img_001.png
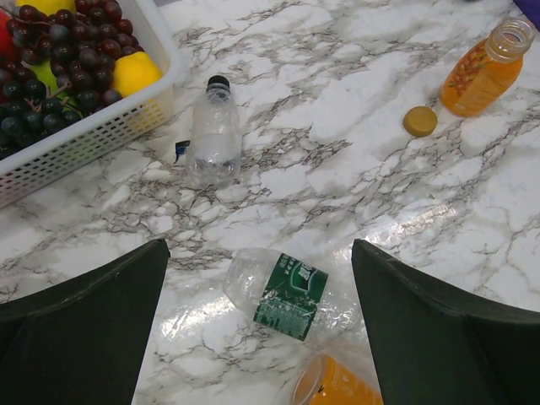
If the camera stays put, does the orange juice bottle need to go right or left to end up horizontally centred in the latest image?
left
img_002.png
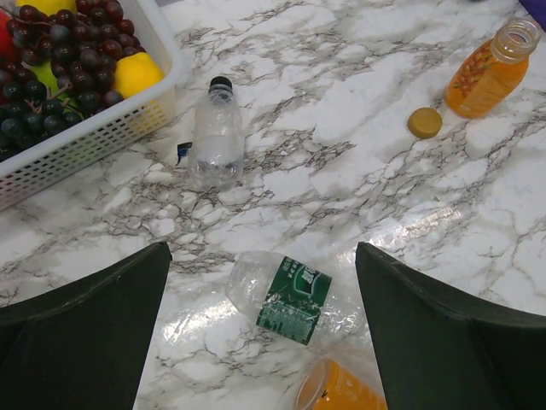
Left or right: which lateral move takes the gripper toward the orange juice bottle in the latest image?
right
